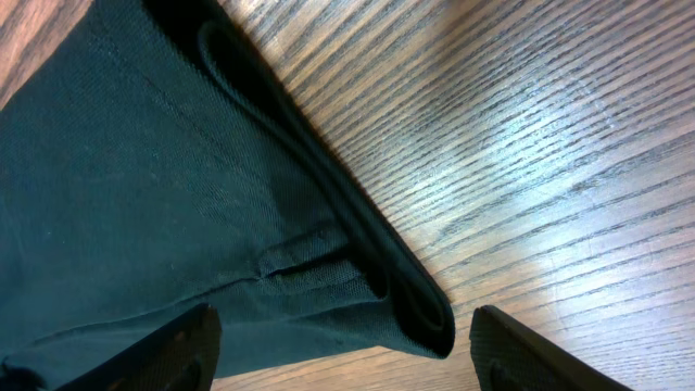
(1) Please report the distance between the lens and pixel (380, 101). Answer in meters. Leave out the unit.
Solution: 0.106
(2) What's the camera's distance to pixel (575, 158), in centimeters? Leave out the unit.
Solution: 10.6
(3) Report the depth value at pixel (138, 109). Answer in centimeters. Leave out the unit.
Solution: 11.4
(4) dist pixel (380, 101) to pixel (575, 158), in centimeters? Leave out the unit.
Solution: 6.1
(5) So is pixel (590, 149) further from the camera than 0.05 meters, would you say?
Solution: Yes
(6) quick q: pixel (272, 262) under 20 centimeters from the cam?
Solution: Yes
